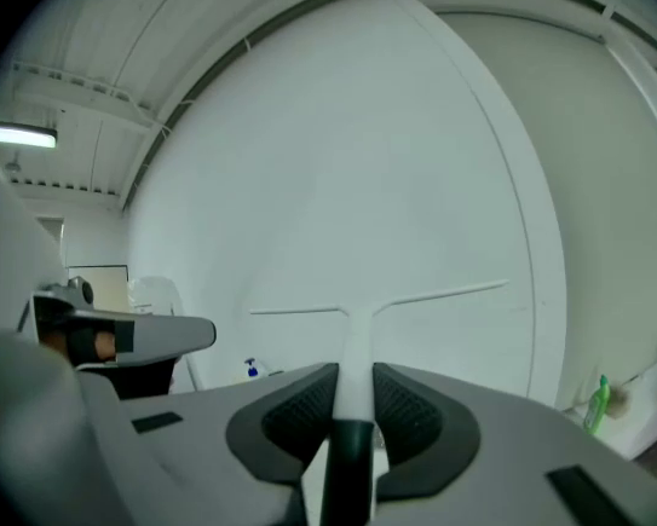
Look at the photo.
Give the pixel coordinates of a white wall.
(328,166)
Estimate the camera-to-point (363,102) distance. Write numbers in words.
four hundred twenty-six millimetres
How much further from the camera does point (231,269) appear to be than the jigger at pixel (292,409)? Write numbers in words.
no jigger in this image
